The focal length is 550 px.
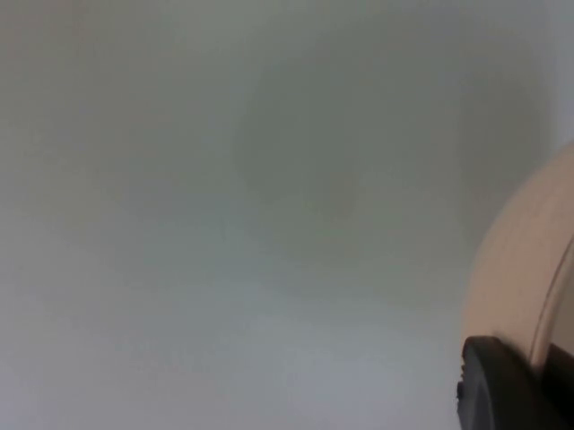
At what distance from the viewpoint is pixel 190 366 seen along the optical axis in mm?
239

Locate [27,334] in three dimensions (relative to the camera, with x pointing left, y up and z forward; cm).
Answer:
(10.6, -4.4, 22.4)

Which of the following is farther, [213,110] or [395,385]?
[395,385]

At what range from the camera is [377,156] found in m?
0.245

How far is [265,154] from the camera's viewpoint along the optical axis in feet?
0.772

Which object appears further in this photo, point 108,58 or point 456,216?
point 456,216

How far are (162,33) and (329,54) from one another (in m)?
0.069

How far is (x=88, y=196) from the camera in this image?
22.3 cm

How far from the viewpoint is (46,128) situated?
0.712 feet

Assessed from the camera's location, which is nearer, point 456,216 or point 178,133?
point 178,133

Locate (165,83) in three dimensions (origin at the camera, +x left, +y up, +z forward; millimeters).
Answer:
(51, 57, 224)

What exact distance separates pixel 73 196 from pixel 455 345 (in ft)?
0.603

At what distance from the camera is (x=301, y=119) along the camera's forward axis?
0.236 meters

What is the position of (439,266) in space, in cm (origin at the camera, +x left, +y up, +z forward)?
(-6.9, -1.9, 25.7)

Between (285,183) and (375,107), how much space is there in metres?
0.052

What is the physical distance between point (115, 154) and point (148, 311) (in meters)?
0.067

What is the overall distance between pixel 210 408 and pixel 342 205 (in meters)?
0.107

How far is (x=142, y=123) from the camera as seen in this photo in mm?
224

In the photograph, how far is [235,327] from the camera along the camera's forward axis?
241 millimetres

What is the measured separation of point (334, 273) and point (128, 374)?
0.098 m

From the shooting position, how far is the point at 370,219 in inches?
9.75
